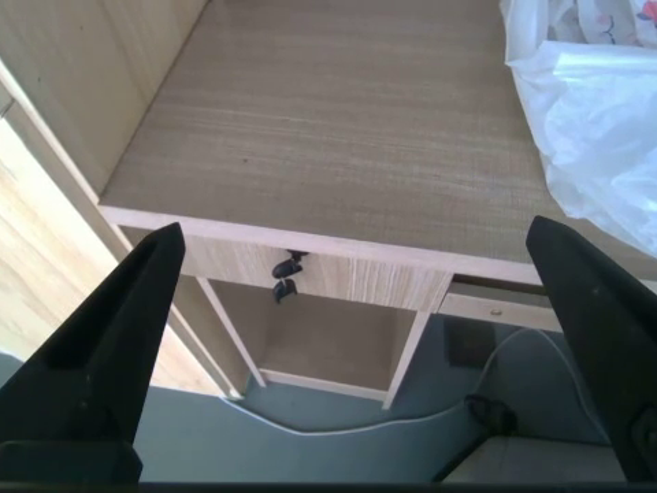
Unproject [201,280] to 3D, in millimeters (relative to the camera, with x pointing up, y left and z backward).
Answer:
(-39, 149, -517)

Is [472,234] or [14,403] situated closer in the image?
[14,403]

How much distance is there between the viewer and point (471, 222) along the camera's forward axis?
13.67 inches

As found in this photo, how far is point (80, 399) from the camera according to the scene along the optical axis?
7.2cm

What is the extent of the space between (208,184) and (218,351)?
0.427 metres

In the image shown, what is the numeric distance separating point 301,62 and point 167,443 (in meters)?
0.781

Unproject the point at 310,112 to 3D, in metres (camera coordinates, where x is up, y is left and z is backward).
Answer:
(0.123, 0.018, -0.413)

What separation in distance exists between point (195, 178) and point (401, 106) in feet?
0.655

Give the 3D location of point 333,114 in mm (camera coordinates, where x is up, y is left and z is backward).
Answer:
(121, -4, -412)

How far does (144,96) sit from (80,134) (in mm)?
96

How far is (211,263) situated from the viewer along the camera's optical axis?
43.7 cm

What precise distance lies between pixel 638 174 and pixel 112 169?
39.1cm

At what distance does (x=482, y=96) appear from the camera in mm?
424

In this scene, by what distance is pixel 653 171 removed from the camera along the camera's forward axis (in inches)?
11.40

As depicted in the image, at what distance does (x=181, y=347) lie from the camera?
2.019 ft

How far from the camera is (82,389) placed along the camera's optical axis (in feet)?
0.241

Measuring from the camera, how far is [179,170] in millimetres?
376

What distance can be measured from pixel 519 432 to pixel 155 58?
898mm

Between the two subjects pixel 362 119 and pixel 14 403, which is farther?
pixel 362 119

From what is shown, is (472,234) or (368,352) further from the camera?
(368,352)

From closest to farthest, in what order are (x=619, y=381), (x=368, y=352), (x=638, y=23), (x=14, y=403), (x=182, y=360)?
(x=14, y=403) < (x=619, y=381) < (x=638, y=23) < (x=182, y=360) < (x=368, y=352)

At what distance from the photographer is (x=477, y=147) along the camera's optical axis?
0.390m

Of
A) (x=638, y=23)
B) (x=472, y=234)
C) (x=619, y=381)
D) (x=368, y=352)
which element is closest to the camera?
(x=619, y=381)
